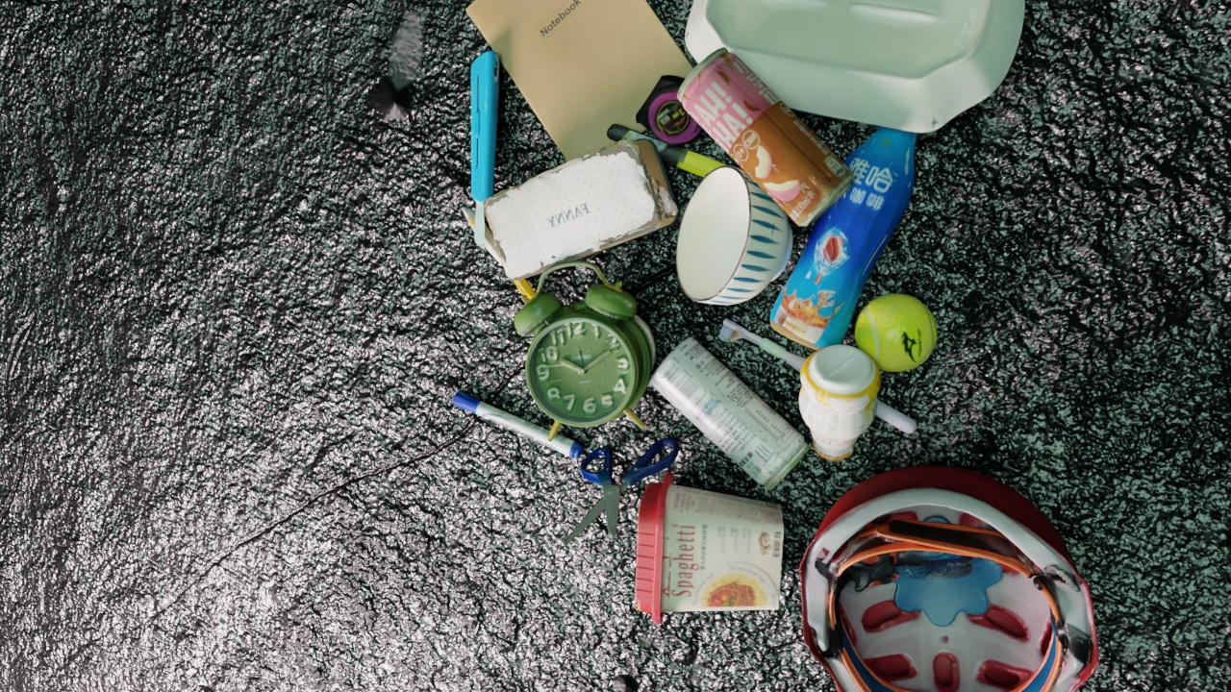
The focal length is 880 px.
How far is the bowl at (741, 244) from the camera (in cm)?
75.4
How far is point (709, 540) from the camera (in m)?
0.729
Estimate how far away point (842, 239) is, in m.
0.698
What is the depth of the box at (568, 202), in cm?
81.1
